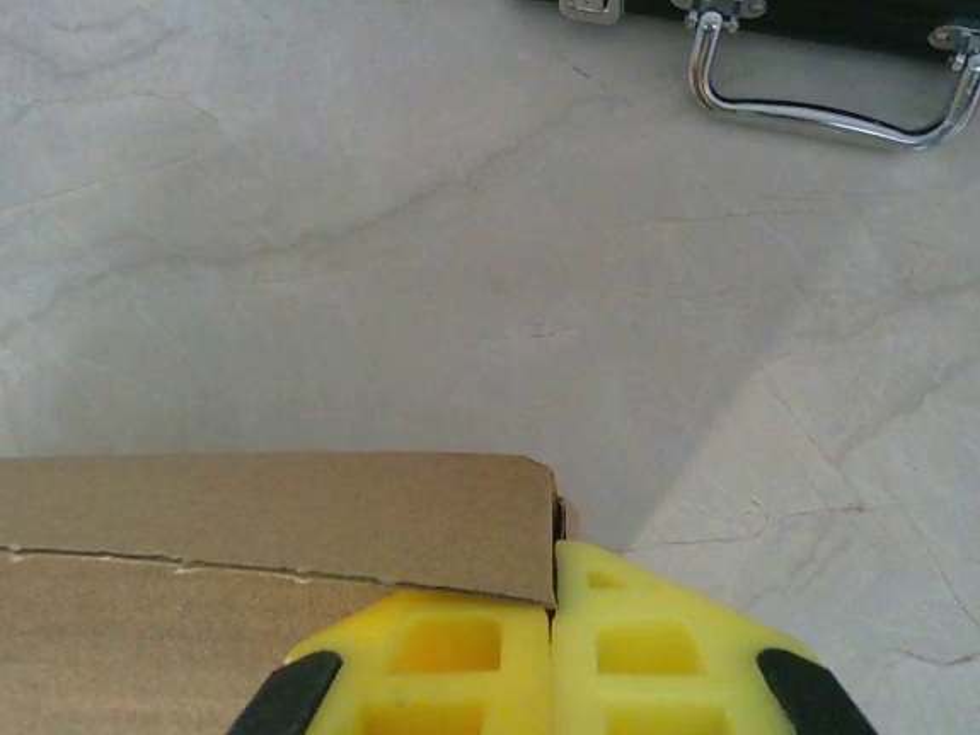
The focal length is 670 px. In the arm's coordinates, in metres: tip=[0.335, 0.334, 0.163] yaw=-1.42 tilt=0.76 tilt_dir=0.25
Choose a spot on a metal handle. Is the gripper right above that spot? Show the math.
Metal handle: at (818, 116)
Where the gripper would land: (586, 552)
Error right in the picture ≈ 0.093 m
Error up in the picture ≈ 0.158 m
Picture right, in the arm's axes = (cos(yaw), sin(yaw)) = (cos(-1.42), sin(-1.42)) = (0.150, -0.989)
Picture up, in the arm's axes = (-sin(yaw), cos(yaw)) = (0.989, 0.150)
Move = error right · picture right + error up · picture up = 0.093 · (0.150, -0.989) + 0.158 · (0.989, 0.150) = (0.170, -0.068) m
Target = tip + move = (0.335, 0.334) + (0.170, -0.068) = (0.505, 0.266) m
Length of the move = √(0.170² + (-0.068)²) = 0.183 m
Lined up (within 0.02 m)? 0.183 ≥ 0.02, so no
